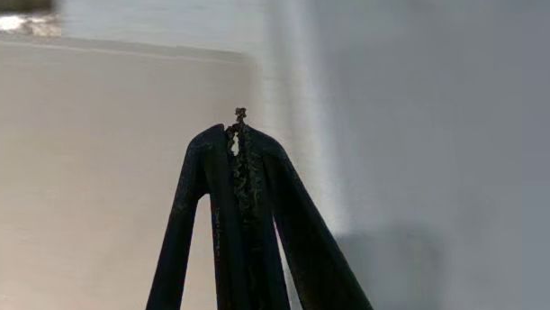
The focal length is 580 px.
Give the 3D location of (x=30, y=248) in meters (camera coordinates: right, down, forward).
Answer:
(-0.161, 0.061, 0.360)

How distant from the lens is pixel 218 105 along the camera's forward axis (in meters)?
0.41

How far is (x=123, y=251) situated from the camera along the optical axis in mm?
370

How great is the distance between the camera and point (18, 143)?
1.248 feet

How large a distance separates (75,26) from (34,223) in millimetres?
151

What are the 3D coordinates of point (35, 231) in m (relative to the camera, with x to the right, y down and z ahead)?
(-0.159, 0.050, 0.364)

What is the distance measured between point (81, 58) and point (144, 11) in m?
0.06

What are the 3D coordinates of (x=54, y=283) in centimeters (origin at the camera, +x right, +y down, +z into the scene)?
(-14.2, 8.3, 35.5)

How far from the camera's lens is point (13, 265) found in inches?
13.94

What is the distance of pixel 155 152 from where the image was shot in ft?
1.29

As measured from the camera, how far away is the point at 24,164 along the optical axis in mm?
377

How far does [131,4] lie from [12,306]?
23.4 centimetres

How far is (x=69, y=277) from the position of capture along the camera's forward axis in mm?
359

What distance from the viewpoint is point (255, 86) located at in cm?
42.5

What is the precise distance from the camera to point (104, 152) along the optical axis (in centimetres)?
38.9
